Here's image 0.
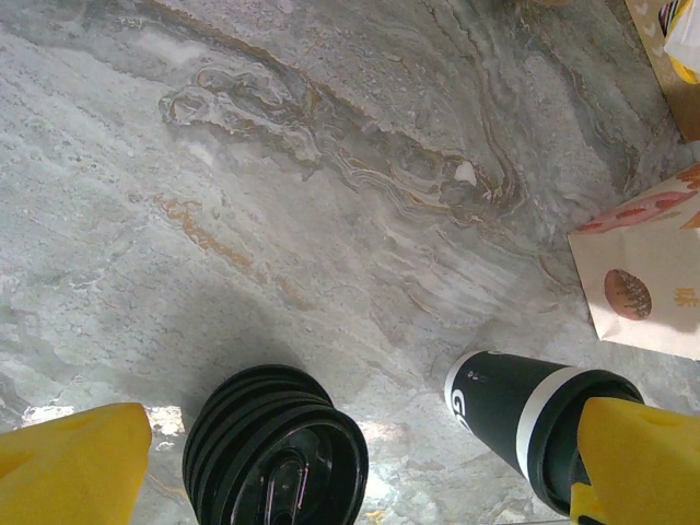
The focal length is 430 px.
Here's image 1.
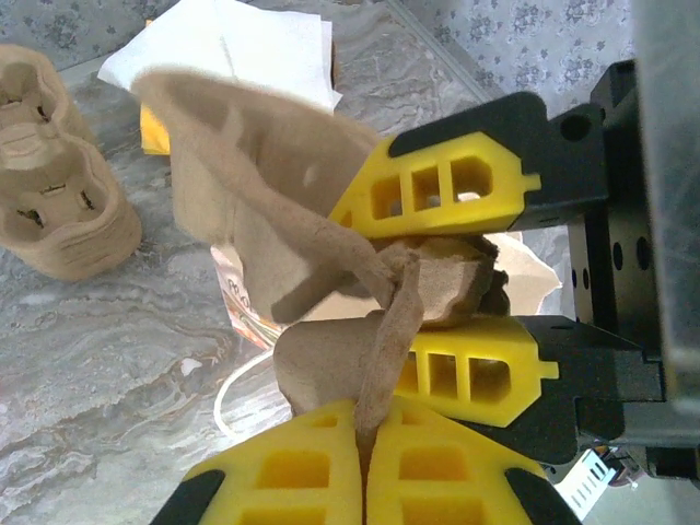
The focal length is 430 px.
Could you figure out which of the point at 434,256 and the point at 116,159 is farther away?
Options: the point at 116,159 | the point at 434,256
the point at 116,159
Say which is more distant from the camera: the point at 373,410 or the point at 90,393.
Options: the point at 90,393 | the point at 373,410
the point at 90,393
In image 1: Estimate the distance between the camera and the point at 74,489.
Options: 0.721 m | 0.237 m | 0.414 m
0.414 m
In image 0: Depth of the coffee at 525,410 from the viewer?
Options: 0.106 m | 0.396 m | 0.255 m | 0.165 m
0.255 m
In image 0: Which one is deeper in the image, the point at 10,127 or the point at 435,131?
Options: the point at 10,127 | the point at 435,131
the point at 435,131
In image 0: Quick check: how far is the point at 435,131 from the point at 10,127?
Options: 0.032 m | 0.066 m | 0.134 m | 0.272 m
0.272 m
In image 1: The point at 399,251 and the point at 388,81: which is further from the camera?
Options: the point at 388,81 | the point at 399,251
the point at 388,81
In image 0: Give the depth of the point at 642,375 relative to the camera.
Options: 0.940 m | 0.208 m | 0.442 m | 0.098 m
0.442 m
